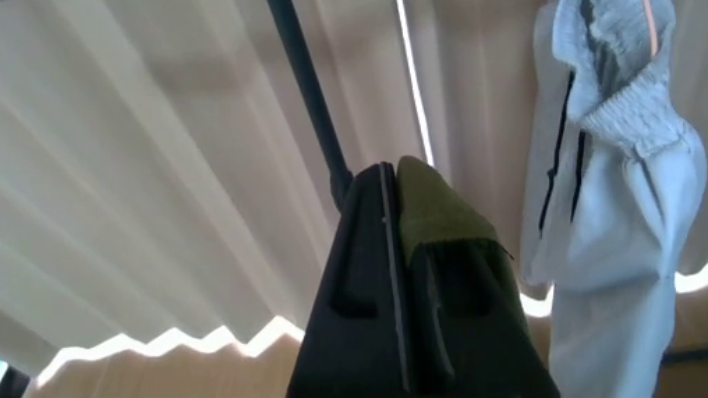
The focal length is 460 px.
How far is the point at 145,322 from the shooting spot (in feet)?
4.240

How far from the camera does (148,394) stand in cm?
130.3

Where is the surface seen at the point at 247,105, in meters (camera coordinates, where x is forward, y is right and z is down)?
(0.742, -0.174, -0.154)

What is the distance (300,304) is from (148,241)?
0.421 m

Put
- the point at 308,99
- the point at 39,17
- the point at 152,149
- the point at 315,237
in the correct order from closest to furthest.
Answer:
the point at 308,99 → the point at 39,17 → the point at 152,149 → the point at 315,237

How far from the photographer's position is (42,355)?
1403mm

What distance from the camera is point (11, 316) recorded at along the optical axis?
1275mm

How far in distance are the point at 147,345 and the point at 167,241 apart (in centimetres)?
59.1

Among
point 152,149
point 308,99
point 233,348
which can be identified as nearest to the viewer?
point 308,99

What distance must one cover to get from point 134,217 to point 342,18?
0.603m

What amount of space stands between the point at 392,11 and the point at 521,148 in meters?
0.360

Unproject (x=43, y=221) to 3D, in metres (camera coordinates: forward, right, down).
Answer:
(0.952, -0.651, 0.048)

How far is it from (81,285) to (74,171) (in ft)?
1.434

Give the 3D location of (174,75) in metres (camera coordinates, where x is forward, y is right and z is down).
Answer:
(0.697, -0.275, -0.190)

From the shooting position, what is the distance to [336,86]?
72.2cm

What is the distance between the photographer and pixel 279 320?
1288 millimetres

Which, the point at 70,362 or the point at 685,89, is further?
the point at 70,362

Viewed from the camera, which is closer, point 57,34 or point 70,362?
point 57,34

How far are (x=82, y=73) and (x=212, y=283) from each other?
1.965 ft

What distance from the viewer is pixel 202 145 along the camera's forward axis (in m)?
0.801

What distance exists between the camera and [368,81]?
721 mm

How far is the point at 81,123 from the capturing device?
2.486ft

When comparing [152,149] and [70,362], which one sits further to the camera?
[70,362]
